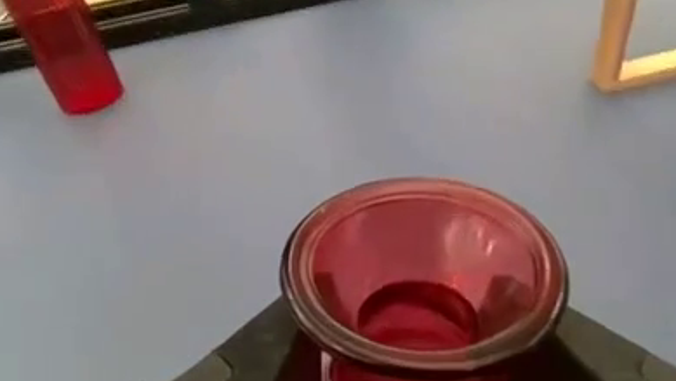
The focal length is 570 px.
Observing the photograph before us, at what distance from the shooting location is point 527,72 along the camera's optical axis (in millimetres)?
414

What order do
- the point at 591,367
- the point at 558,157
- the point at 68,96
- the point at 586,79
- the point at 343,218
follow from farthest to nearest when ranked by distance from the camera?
1. the point at 68,96
2. the point at 586,79
3. the point at 558,157
4. the point at 343,218
5. the point at 591,367

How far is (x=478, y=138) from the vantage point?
0.364 m

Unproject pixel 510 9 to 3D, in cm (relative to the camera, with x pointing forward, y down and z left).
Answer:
(49.1, -15.5, -14.8)

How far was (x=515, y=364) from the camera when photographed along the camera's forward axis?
0.074 meters

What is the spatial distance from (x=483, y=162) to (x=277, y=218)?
12.9cm

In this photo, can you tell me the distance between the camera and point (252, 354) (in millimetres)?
75

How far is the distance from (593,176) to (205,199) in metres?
0.230

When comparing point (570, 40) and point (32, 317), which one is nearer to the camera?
point (32, 317)

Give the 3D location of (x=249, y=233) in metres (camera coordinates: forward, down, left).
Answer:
(0.322, 0.025, 0.050)

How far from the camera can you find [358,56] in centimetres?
46.2

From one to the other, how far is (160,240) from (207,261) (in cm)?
3.6

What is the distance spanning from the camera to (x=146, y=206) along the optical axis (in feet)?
1.153

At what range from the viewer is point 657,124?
353 mm

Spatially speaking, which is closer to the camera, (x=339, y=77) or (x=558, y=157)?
(x=558, y=157)

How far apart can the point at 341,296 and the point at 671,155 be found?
1.004 feet

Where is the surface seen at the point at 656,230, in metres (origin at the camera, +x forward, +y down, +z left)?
(0.288, 0.021, -0.164)

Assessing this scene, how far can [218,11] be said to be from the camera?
528mm

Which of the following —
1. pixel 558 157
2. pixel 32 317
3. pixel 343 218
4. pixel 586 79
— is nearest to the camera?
pixel 343 218

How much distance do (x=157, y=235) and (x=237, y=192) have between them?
0.177ft

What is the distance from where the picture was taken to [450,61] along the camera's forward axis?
0.438 meters

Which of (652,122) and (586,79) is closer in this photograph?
(652,122)

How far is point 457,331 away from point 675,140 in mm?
305
